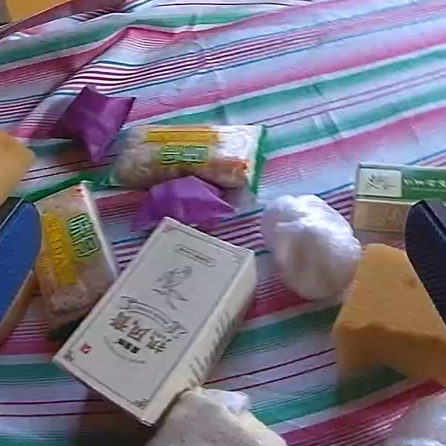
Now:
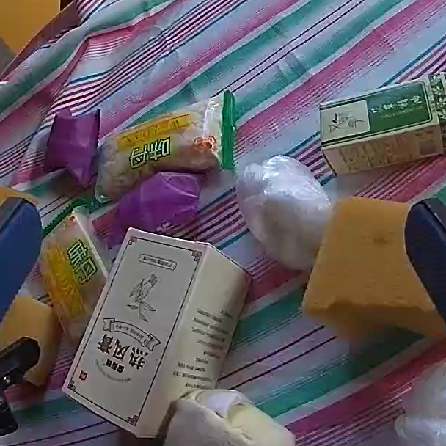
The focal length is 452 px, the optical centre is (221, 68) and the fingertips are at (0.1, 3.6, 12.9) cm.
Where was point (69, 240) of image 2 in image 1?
[71, 211]
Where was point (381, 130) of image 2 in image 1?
[410, 198]
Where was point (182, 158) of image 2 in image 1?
[212, 170]
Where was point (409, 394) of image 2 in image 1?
[399, 420]
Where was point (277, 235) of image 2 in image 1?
[300, 262]
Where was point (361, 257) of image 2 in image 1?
[393, 293]
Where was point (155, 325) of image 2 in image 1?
[184, 315]
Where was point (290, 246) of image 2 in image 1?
[310, 275]
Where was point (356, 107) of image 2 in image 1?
[392, 174]
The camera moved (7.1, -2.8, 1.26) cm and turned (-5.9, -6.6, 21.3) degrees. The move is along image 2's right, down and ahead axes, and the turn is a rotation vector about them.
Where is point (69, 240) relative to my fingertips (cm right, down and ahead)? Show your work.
In image 1: (71, 211)
Lens distortion: too large to triangulate
Depth ≈ 27.1 cm
Right of the camera ≈ -10.1 cm
Down from the camera ≈ 11.4 cm
From the fingertips = (right, down, depth) − fingertips = (-10.1, 11.4, 27.1) − (0.1, 3.6, 12.9) = (-10.2, 7.8, 14.2) cm
Between the fingers? no
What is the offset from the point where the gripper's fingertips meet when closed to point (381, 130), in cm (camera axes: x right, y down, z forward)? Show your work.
In image 1: (410, 198)
Lens distortion: too large to triangulate
Depth ≈ 21.2 cm
Right of the camera ≈ 7.9 cm
Down from the camera ≈ 3.1 cm
From the fingertips = (right, down, depth) − fingertips = (7.9, 3.1, 21.2) − (0.1, 3.6, 12.9) = (7.8, -0.5, 8.3) cm
Between the fingers? no
